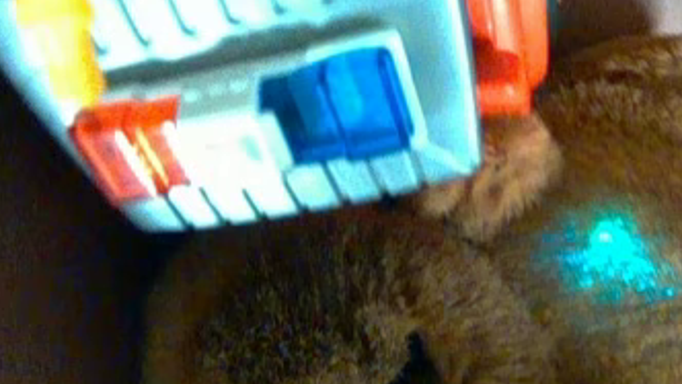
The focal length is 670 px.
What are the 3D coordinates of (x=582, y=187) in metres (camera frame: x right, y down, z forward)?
(0.033, -0.001, 0.087)

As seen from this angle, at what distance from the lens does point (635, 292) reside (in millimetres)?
81

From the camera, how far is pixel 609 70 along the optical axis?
10.1 centimetres

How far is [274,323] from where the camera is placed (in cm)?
8.2

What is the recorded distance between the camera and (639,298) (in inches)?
3.17

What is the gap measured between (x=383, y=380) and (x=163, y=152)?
37 millimetres

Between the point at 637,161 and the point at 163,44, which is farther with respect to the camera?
the point at 637,161

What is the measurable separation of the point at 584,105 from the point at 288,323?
0.056 m

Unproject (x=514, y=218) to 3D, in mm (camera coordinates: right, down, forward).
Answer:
(23, 4, 86)

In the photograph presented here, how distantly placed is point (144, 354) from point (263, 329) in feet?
0.059

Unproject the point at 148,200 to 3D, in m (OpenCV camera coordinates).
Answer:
(-0.018, 0.001, 0.066)

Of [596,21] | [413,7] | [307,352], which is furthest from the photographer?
[596,21]

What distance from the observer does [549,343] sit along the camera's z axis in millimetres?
81

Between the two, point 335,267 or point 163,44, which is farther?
point 335,267

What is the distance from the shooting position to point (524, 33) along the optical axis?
0.078m

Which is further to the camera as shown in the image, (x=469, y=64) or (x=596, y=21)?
(x=596, y=21)

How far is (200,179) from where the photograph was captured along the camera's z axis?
2.51 inches

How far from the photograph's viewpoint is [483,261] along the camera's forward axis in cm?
8.4

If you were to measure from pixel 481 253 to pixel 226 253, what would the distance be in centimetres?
3.2

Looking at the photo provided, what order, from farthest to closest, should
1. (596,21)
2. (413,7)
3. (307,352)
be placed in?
(596,21) > (307,352) > (413,7)

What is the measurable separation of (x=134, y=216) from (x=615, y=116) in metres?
0.071

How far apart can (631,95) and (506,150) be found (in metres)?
0.028

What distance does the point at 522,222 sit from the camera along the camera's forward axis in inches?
3.38
